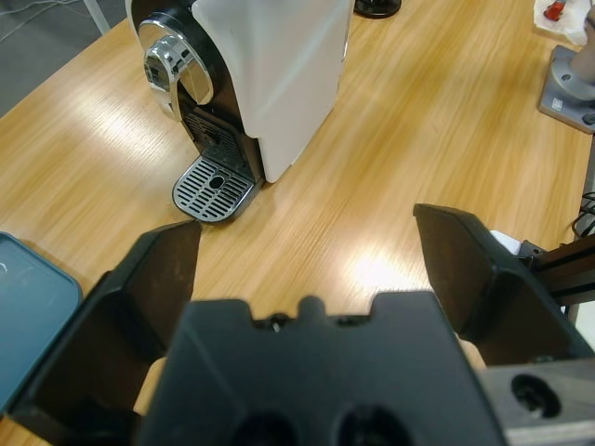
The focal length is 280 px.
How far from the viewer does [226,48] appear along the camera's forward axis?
18.7 centimetres

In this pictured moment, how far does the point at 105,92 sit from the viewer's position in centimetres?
41.7

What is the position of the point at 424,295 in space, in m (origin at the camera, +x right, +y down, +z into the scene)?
(0.025, 0.011, 0.058)

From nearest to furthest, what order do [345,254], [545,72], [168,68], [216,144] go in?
[168,68] < [216,144] < [345,254] < [545,72]

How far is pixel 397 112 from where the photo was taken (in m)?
0.425

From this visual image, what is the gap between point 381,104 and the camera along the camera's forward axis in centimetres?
43.1

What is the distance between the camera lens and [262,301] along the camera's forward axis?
316 mm

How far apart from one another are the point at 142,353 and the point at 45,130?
484 millimetres

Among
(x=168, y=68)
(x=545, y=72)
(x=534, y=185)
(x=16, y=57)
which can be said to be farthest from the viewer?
(x=16, y=57)

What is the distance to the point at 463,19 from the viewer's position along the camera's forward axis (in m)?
0.519

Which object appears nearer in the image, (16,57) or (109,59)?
(109,59)

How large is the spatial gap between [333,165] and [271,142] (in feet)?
0.379

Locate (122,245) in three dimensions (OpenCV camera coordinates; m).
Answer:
(-0.219, 0.006, 0.333)

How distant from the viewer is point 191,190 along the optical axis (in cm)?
33.5

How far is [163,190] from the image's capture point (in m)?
0.362

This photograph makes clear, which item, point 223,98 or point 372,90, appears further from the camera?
point 372,90

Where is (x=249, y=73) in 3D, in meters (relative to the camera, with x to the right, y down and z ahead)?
(-0.042, -0.128, 0.212)

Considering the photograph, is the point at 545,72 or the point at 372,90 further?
the point at 545,72

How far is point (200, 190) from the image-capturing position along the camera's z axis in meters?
0.335

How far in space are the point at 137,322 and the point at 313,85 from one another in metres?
0.318

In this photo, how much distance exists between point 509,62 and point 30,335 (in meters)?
0.803

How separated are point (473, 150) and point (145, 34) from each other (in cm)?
42.0

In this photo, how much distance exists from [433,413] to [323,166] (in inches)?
14.52
